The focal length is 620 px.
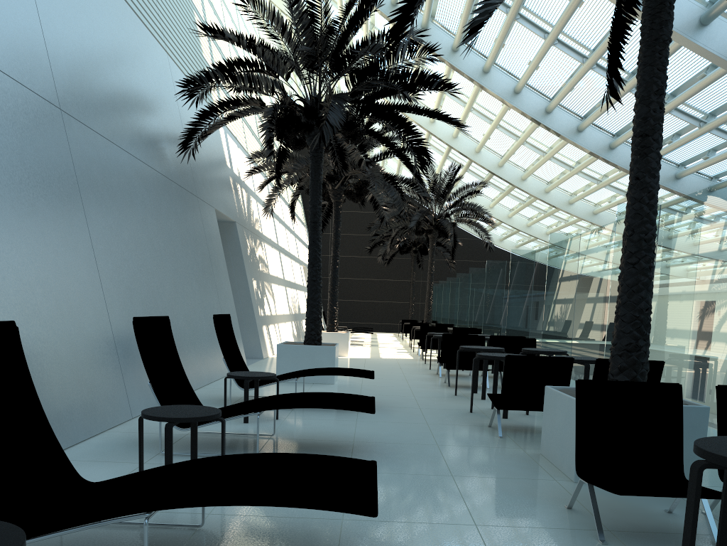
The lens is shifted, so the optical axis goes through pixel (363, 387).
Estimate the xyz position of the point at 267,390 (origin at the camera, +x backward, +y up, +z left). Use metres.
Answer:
(-9.46, -0.04, 1.47)

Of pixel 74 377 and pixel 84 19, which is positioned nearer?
pixel 74 377

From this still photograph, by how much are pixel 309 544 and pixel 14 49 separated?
17.7 feet

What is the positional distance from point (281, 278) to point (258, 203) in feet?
9.37

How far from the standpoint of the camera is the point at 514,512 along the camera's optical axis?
4.07 meters

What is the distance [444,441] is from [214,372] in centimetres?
535

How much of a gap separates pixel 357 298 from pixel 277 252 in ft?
48.2

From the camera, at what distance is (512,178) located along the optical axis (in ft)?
72.6

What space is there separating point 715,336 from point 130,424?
5.97 m

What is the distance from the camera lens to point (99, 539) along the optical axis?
3.34 meters

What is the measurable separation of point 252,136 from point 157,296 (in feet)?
43.8

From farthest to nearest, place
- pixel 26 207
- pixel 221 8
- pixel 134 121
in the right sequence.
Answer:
1. pixel 221 8
2. pixel 134 121
3. pixel 26 207

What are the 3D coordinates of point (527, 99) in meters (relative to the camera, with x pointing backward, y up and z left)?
(-16.03, 7.48, -4.26)

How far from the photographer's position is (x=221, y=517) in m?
3.77

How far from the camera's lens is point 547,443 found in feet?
18.4

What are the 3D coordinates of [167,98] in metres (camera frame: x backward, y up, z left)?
(-10.55, 4.94, 3.33)

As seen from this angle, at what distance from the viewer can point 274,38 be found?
939 cm

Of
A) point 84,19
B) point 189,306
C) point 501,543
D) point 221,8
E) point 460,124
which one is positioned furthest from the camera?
point 221,8

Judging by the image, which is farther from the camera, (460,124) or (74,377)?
(460,124)

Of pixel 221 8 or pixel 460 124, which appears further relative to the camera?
pixel 221 8

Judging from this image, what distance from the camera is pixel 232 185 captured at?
14950 mm

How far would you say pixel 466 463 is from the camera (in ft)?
17.5

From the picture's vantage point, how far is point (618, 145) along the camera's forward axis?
15786 millimetres
